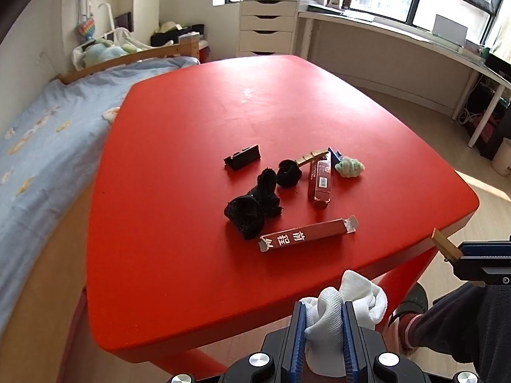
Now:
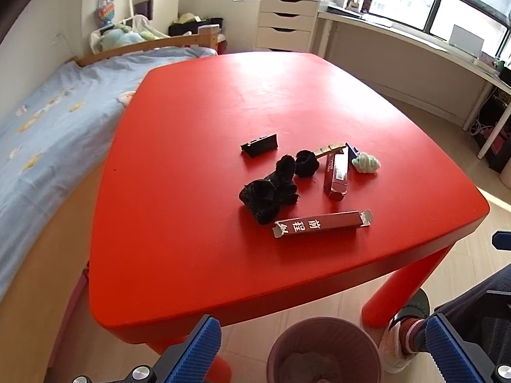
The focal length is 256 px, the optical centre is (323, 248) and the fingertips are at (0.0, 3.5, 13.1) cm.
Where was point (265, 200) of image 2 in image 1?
[248, 216]
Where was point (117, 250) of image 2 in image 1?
[111, 274]
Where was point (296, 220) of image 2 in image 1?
[280, 233]
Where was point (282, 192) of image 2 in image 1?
[265, 206]
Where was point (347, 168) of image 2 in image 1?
[330, 174]
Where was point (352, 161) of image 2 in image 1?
[335, 166]
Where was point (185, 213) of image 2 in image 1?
[173, 233]
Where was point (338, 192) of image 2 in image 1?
[321, 201]
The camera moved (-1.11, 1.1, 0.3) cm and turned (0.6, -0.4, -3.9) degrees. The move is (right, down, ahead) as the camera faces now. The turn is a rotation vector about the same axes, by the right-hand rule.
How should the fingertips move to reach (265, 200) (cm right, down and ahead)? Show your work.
Same point in image 1: (248, 216)
Lens distortion: small
Corrected for the turn = (248, 216) rotated by (-0.6, 0.4, 3.9) degrees = (252, 214)
Parallax in y = 214 − 200 = 14 px
Pixels from centre = 214 − 248 = -34 px
Depth = (focal length × move down − pixels from centre × move ahead) ÷ parallax = (256 × 1.1 − (-34) × 0.3) ÷ 14 = (281.6 − (-10.2)) ÷ 14 = 291.8 ÷ 14 = 20.8 cm
Right of the camera ≈ -4.9 cm
Down from the camera ≈ -4.1 cm
From the fingertips = (right, down, depth) − fingertips = (-4.9, -4.1, 20.8) − (0.0, 3.5, 13.1) = (-4.9, -7.6, 7.7) cm
Would closing now pinch that exact spot? no
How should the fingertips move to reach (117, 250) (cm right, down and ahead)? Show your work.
Same point in image 1: (111, 274)
Lens distortion: too large to triangulate
Estimated depth ≈ 17.8 cm
Right of the camera ≈ -18.9 cm
Down from the camera ≈ 0.2 cm
From the fingertips = (right, down, depth) − fingertips = (-18.9, 0.2, 17.8) − (0.0, 3.5, 13.1) = (-18.9, -3.3, 4.7) cm
Would closing now pinch that exact spot? no
